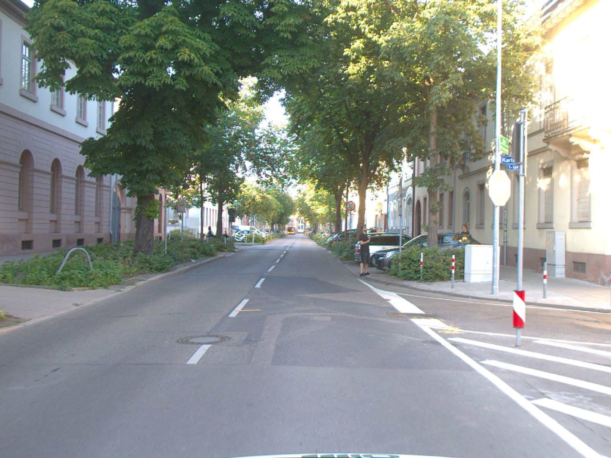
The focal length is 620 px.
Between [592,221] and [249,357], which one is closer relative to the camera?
[249,357]

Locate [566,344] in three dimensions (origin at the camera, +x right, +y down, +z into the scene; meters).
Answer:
(3.80, 1.60, 8.91)

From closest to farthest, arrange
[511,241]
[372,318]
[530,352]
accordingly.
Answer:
[530,352], [372,318], [511,241]

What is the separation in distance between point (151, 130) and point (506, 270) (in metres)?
13.5

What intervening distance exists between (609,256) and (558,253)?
2.69 metres

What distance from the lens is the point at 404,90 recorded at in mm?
20537

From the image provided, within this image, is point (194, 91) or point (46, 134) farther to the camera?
point (46, 134)

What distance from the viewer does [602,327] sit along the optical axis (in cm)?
1069

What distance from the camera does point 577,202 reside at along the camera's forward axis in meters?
19.6

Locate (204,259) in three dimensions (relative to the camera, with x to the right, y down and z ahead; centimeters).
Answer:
(-501, 146, 3066)

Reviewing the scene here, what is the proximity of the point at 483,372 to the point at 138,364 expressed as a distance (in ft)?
12.9

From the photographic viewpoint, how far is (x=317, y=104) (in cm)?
2892

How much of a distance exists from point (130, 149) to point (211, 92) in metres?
3.40

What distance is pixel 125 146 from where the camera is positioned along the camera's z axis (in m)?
21.2

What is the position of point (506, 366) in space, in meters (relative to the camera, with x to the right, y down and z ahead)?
(2.39, 1.56, 7.30)

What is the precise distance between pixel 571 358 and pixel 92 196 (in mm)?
29909

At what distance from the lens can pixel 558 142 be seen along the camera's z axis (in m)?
19.8

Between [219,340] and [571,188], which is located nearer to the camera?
[219,340]

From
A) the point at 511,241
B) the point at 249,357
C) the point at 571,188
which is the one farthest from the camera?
the point at 511,241

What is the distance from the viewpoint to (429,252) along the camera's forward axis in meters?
20.2

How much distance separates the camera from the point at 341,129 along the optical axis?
33344 millimetres

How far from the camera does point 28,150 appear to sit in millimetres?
25758

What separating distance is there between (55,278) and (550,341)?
39.0 ft
